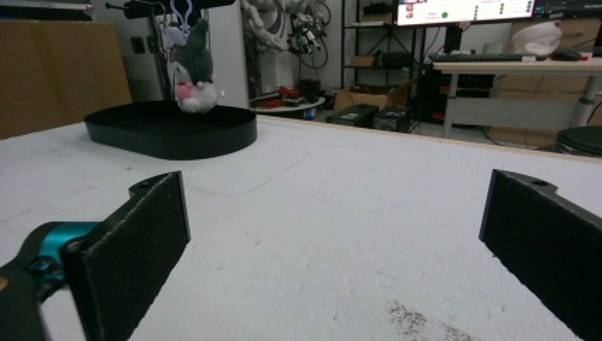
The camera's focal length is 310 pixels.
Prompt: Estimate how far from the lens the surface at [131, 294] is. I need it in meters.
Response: 0.066 metres

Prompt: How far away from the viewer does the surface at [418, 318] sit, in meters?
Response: 0.156 metres

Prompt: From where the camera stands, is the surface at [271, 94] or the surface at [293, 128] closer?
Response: the surface at [293, 128]

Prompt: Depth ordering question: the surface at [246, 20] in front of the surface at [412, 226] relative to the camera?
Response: no

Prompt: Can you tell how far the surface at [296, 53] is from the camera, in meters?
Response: 2.909 metres

